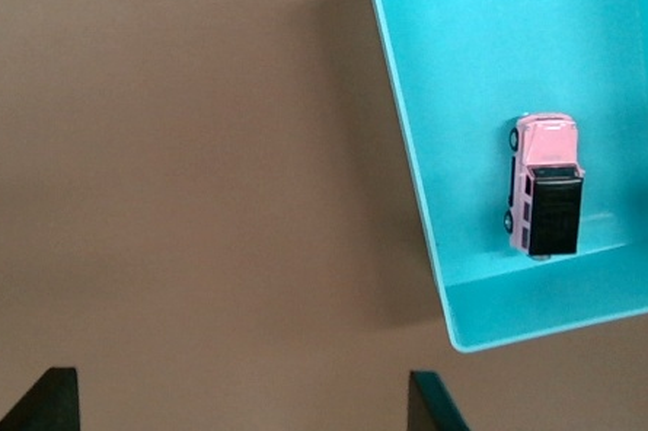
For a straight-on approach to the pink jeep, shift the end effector 0.238 metres right and 0.018 metres up.
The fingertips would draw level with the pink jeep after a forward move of 0.321 metres.
